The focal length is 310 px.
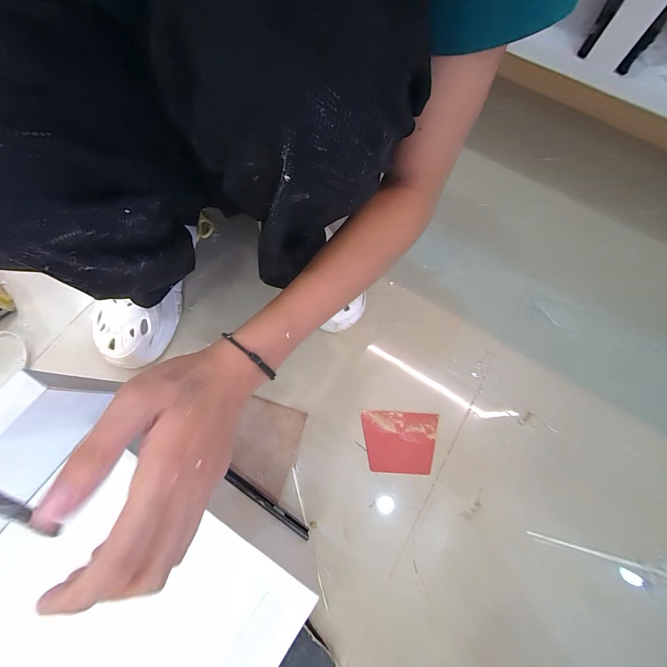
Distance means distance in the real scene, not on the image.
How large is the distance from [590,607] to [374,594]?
252 millimetres

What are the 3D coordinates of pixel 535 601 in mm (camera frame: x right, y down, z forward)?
(255, 339, 385)

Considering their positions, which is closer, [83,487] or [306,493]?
[83,487]

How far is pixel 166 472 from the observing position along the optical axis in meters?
0.16

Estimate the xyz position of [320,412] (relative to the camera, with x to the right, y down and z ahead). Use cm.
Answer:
(-1.9, 11.7, 45.3)

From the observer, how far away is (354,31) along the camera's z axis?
17.7 centimetres

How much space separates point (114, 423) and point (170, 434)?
0.087ft

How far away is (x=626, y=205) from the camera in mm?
575

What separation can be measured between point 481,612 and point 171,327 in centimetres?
58.5

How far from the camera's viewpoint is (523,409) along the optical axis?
45.7cm

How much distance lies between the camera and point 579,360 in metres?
0.41

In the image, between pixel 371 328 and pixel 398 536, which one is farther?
pixel 371 328

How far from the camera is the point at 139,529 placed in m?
0.14

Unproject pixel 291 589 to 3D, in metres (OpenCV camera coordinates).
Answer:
(-0.038, 0.229, 0.273)

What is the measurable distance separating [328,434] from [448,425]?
175 mm

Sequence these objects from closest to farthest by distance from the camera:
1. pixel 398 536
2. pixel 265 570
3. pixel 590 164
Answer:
pixel 265 570 → pixel 398 536 → pixel 590 164

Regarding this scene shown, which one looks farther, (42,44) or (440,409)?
(440,409)

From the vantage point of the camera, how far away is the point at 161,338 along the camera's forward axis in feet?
1.52

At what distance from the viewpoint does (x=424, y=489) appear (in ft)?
1.41

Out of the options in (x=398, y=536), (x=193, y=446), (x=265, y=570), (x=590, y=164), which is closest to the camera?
(x=193, y=446)

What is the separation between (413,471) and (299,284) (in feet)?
1.09

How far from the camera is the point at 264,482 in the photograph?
0.41m

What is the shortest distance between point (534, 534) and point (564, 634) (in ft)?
0.33
